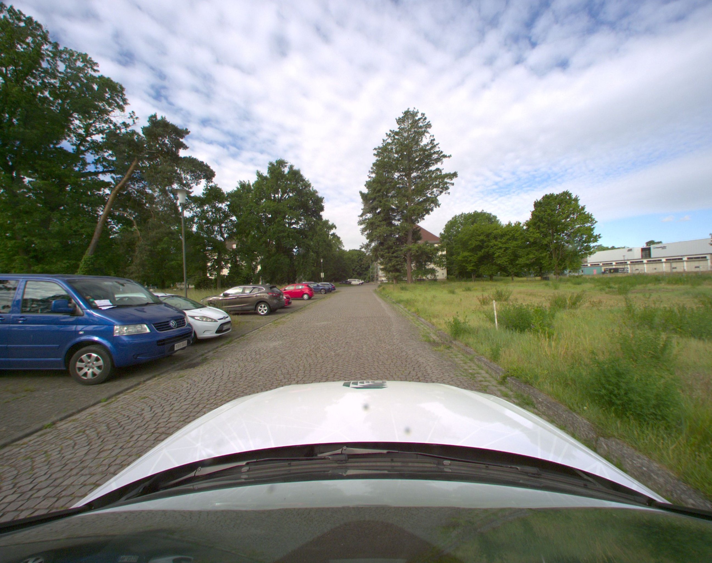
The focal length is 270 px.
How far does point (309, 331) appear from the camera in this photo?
867 cm

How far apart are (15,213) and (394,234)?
4236cm

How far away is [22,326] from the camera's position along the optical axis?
4573 millimetres

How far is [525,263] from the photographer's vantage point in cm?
3668

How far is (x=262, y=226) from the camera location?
2205 inches

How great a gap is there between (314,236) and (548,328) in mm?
50354

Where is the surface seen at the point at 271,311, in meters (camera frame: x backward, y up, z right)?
(-15.14, -1.75, -5.10)

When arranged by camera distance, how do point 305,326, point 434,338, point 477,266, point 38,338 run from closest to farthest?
point 38,338 → point 434,338 → point 305,326 → point 477,266

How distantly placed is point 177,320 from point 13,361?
245 centimetres

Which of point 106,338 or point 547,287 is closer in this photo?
point 106,338

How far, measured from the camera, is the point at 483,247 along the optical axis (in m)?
51.5

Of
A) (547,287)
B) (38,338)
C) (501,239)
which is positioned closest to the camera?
(38,338)

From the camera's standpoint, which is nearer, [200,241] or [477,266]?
[200,241]

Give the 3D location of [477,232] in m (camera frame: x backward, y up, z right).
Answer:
(-48.39, 8.55, 21.06)

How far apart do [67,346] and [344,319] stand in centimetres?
764

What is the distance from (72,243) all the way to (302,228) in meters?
34.5

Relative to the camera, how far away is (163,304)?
20.6 ft

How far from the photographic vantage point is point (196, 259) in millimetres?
39191

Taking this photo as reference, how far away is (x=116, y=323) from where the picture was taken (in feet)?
15.3

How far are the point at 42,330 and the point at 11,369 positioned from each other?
848 mm

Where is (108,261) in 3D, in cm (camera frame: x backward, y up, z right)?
(-2850, 199, -2699)

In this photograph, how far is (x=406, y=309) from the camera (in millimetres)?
13062

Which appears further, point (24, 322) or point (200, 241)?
point (200, 241)
